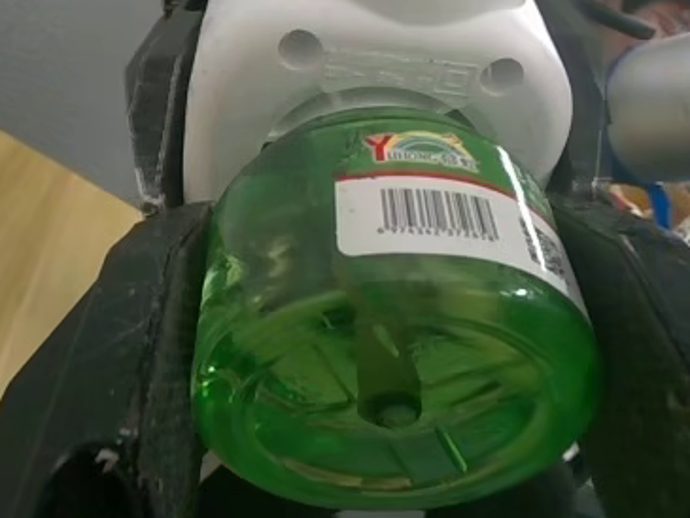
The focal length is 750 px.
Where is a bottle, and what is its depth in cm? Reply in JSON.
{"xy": [396, 292], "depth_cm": 6.8}
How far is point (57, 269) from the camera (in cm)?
46.7
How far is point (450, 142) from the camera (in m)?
0.082
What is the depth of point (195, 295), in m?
0.081
